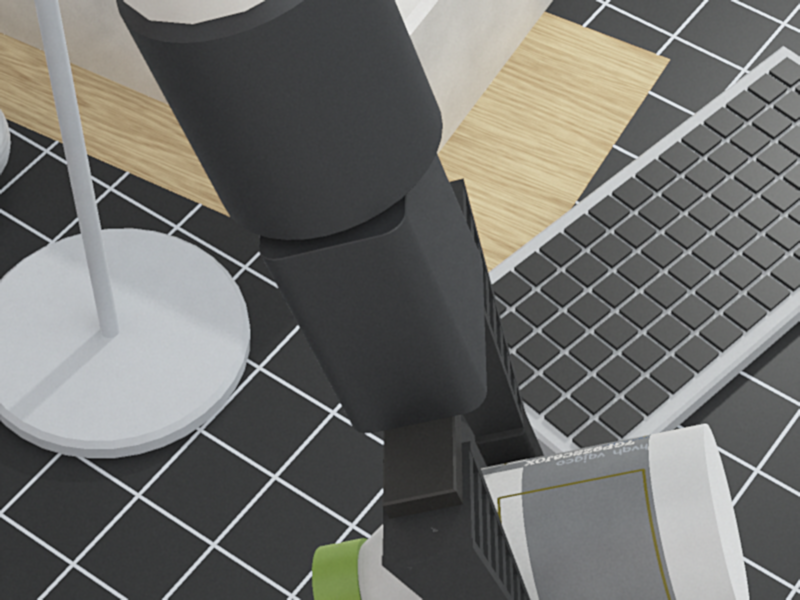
The distance from the camera to the keyboard at (663, 273) is 101.4 cm.
Between the surface at (387, 147) and the surface at (157, 281), the one lying at greater depth is the surface at (157, 281).
The surface at (123, 306) has a depth from the camera of 100.4 cm.
In this image, the surface at (689, 55) is behind the surface at (598, 356) by roughly 15.6 cm.
